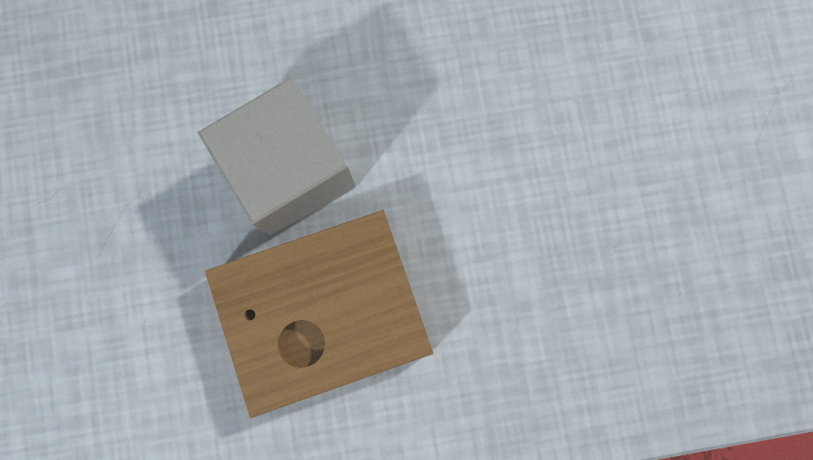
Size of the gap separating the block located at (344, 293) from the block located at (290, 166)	0.008 m
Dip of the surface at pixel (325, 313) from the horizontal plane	0 deg
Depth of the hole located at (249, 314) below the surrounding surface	0.009 m
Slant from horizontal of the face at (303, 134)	0 deg
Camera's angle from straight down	7 deg
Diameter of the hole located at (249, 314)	0.005 m
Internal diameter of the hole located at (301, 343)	0.022 m
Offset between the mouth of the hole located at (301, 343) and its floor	0.008 m
